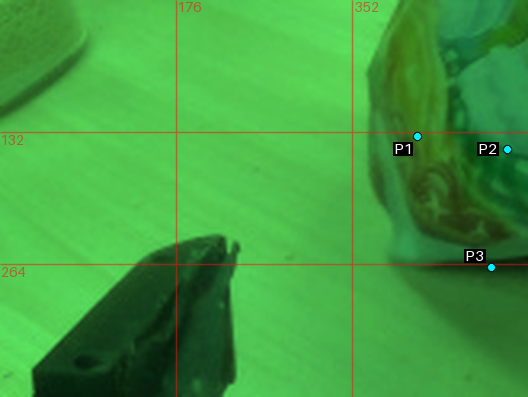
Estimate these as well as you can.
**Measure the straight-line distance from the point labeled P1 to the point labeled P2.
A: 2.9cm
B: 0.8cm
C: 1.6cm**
A

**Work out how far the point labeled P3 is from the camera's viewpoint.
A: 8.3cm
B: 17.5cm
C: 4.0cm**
B

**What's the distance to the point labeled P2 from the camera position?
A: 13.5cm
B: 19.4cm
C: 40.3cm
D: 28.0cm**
A

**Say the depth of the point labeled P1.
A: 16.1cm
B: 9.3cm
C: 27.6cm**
A

